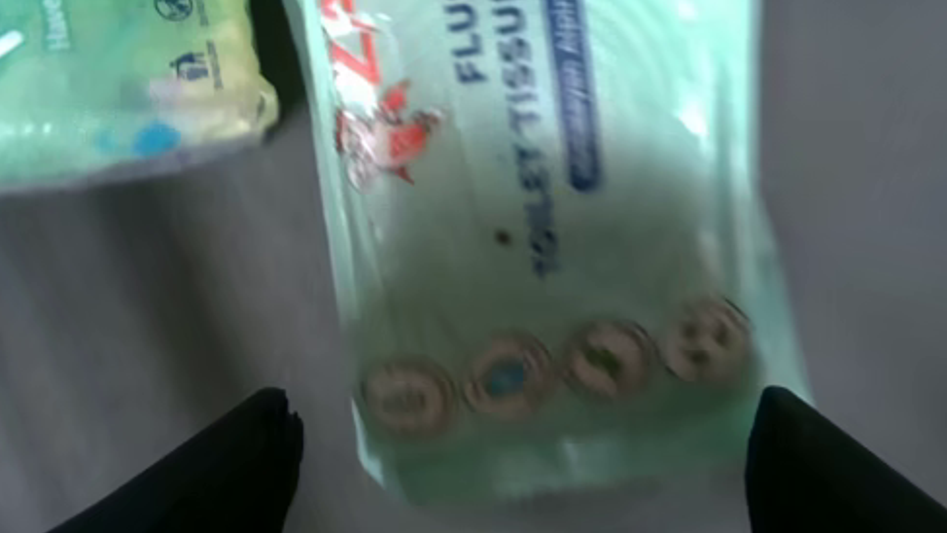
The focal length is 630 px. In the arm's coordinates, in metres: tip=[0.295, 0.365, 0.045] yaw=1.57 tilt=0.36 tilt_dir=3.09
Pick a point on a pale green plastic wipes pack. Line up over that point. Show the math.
Pale green plastic wipes pack: pixel (541, 144)
Where the gripper would land: (488, 427)
Error right in the picture: about 0.006 m
Error up in the picture: about 0.042 m
Picture right, in the arm's axes = (cos(yaw), sin(yaw)) = (cos(1.57), sin(1.57)) = (0.001, 1.000)
Picture up, in the arm's axes = (-sin(yaw), cos(yaw)) = (-1.000, 0.001)
Move = error right * picture right + error up * picture up = 0.006 * (0.001, 1.000) + 0.042 * (-1.000, 0.001) = (-0.042, 0.006) m
Target = tip + move = (0.295, 0.365) + (-0.042, 0.006) = (0.253, 0.371) m
Length of the move = sqrt((-0.042)^2 + 0.006^2) = 0.042 m
Lined up before moving (within 0.02 m)? 0.042 >= 0.02, so no
